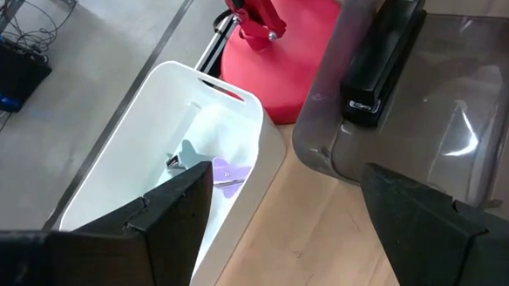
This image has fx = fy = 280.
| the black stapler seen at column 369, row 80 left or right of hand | Right. |
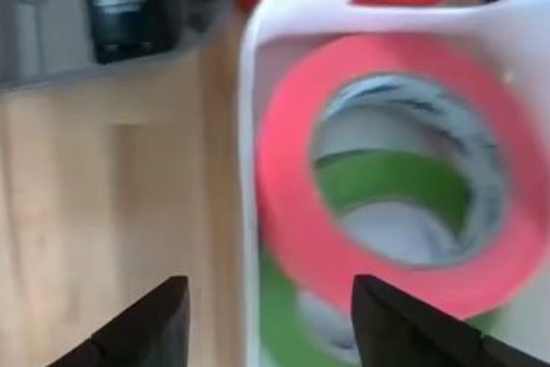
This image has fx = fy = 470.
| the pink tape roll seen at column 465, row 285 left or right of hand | Right. |
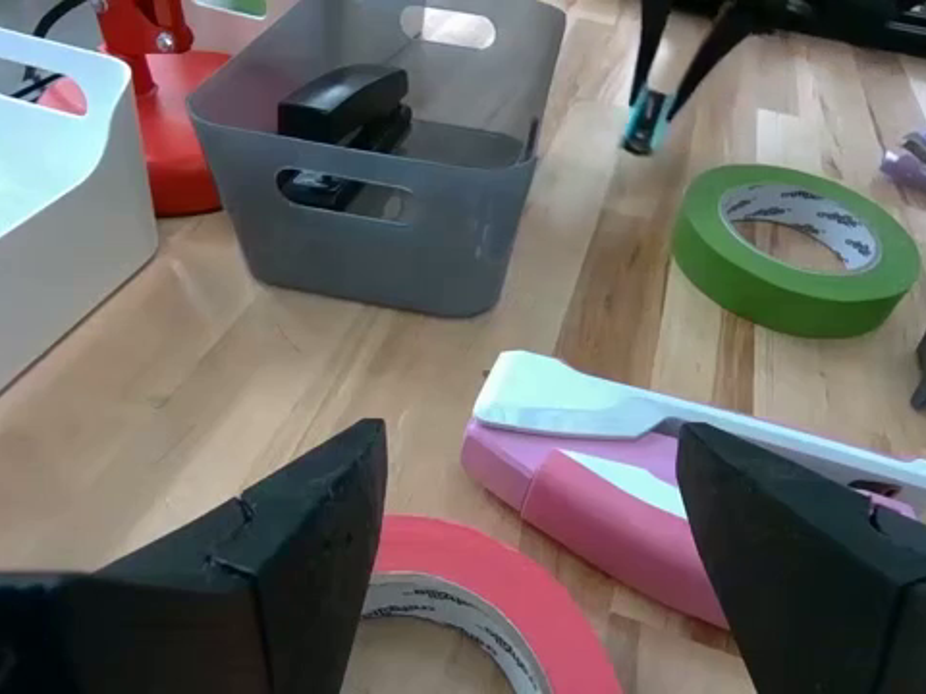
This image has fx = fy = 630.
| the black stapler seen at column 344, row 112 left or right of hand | Left. |
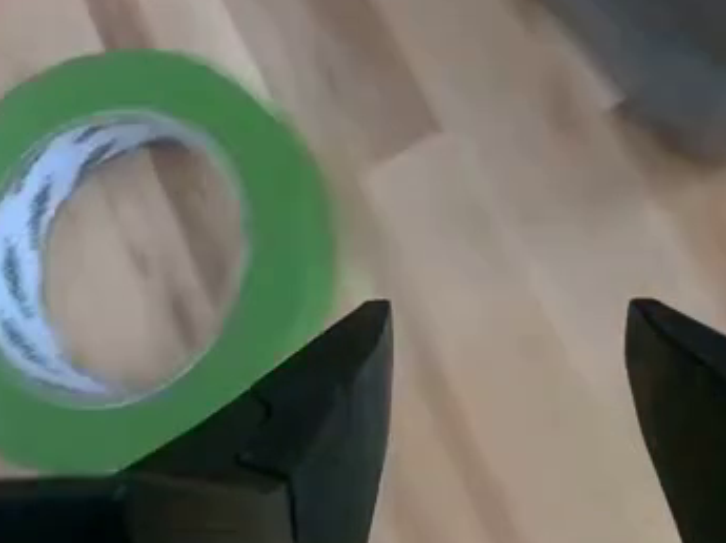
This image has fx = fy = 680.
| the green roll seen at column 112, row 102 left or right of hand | Left. |
